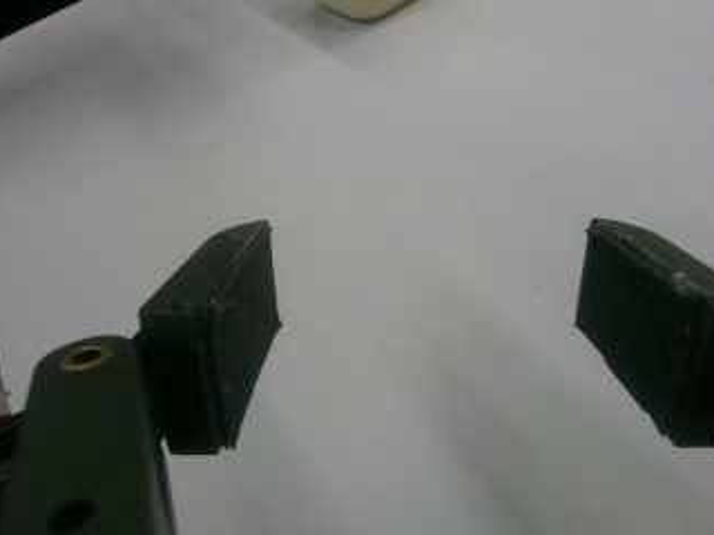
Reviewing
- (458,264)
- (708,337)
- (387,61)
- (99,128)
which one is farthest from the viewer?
(99,128)

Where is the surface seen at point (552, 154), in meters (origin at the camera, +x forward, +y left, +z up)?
(0.215, -0.089, 0.052)

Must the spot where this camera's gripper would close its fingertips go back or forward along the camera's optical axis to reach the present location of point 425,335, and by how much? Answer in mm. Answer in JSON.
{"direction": "forward", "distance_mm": 67}

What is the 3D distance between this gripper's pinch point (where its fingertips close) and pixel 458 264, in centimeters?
8.6

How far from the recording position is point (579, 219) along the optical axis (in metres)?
0.190

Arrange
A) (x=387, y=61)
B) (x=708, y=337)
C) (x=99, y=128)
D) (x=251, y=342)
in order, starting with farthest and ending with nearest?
(x=99, y=128), (x=387, y=61), (x=251, y=342), (x=708, y=337)

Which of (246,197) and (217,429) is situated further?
(246,197)

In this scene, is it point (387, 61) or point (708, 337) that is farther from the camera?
point (387, 61)

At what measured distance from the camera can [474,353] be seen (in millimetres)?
169

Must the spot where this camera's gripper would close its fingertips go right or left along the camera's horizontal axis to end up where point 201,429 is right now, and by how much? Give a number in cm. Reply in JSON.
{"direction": "left", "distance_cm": 4.2}

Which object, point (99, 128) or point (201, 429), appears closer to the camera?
point (201, 429)

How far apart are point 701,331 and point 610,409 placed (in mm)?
88

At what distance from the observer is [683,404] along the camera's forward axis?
0.241 ft

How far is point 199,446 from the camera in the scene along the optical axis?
0.079m

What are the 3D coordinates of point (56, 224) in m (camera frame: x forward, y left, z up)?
(0.287, 0.169, 0.025)

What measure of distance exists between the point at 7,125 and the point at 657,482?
451 mm

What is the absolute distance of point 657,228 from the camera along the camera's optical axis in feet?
0.583

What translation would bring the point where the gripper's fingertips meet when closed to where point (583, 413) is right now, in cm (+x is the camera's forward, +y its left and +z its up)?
(3.5, -5.3, -3.9)

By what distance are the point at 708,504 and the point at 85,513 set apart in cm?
14.7

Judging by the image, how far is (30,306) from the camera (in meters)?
0.251

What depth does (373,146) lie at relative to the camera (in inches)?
9.92

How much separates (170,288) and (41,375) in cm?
2.1

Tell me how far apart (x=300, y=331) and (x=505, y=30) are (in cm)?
22.1

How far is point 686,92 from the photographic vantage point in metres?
0.216

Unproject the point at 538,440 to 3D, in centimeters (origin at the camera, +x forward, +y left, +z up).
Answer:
(14.6, -5.6, -5.3)

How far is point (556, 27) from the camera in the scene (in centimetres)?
27.3

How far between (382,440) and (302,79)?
0.770 feet
